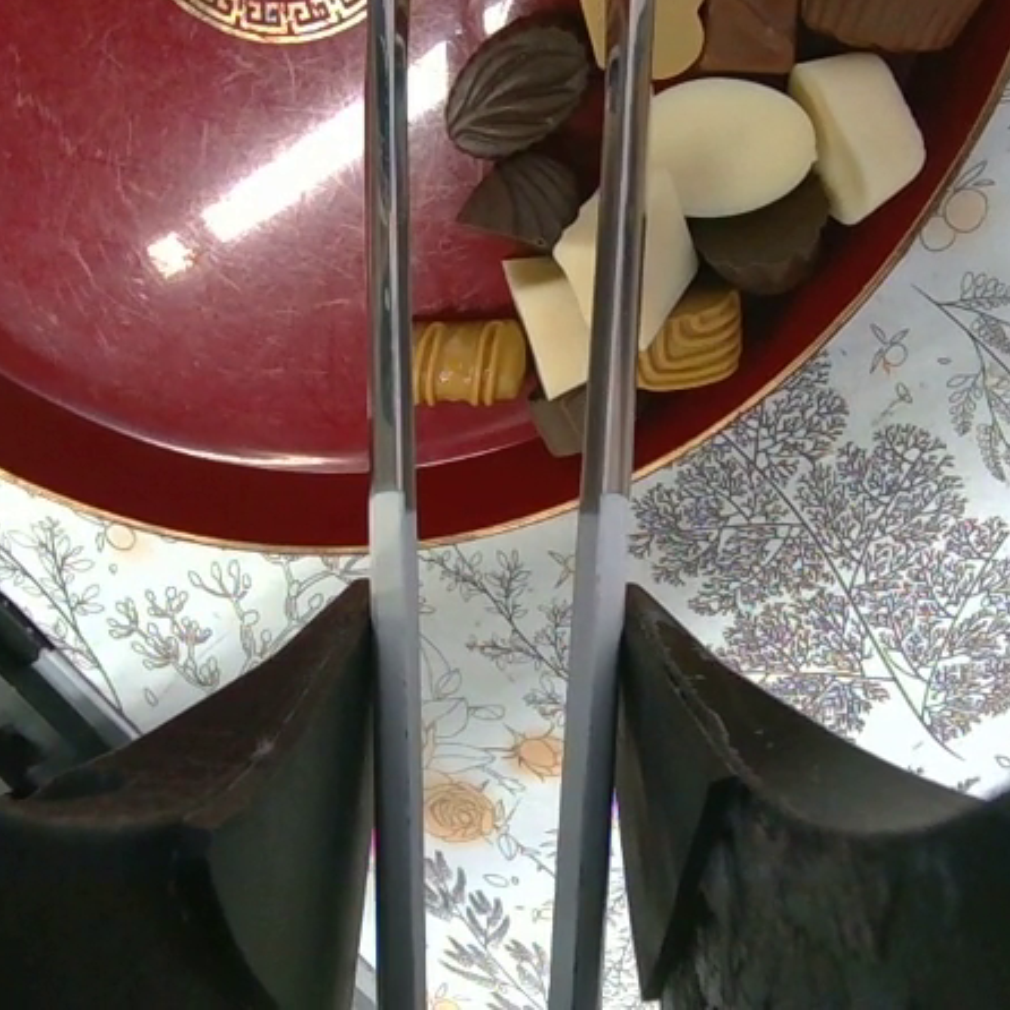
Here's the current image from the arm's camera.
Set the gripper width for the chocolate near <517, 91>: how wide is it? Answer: approximately 0.9 inches
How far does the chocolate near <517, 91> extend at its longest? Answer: approximately 1.3 inches
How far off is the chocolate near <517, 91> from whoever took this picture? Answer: approximately 7.9 inches
